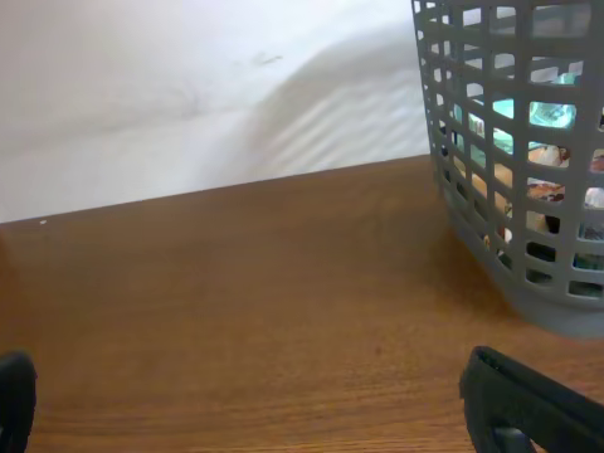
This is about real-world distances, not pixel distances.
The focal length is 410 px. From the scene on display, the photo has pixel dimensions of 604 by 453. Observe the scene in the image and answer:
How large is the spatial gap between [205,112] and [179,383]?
0.39m

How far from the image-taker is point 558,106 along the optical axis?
8.92 inches

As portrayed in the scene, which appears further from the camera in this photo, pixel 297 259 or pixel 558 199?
pixel 297 259

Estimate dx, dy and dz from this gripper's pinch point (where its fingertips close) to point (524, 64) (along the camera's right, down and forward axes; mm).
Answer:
(124, -118, 127)

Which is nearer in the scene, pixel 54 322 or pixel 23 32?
pixel 54 322

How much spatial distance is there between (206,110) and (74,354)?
0.37 m

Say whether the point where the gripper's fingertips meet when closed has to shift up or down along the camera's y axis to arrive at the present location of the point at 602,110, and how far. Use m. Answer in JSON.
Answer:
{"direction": "up", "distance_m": 0.089}

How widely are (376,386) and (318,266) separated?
15.3 cm

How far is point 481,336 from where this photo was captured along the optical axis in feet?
1.03

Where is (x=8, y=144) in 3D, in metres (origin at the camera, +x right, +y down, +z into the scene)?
(-0.452, -0.127, 0.585)

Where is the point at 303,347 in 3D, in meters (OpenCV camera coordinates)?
(0.001, 0.097, 0.327)

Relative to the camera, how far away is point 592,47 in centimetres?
19.0

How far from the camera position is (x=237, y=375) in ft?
1.02

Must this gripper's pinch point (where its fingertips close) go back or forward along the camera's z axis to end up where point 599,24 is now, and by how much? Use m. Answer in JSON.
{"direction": "forward", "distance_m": 0.089}

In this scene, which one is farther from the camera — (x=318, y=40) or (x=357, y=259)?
(x=318, y=40)

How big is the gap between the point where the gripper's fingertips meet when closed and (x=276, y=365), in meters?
0.23

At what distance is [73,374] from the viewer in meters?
0.34

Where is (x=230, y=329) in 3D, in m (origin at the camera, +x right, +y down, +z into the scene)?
(-0.063, 0.091, 0.358)

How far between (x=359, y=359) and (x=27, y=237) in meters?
0.56

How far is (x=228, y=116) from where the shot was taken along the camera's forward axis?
1.913 feet

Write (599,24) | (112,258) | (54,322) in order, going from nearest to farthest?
(599,24) < (54,322) < (112,258)

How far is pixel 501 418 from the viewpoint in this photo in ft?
0.28

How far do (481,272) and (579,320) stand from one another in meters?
0.09

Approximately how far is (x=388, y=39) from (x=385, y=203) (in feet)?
0.71

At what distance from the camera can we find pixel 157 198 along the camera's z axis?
0.64 meters

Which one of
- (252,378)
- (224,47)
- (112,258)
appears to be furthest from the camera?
(224,47)

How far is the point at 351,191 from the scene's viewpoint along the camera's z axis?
0.55 metres
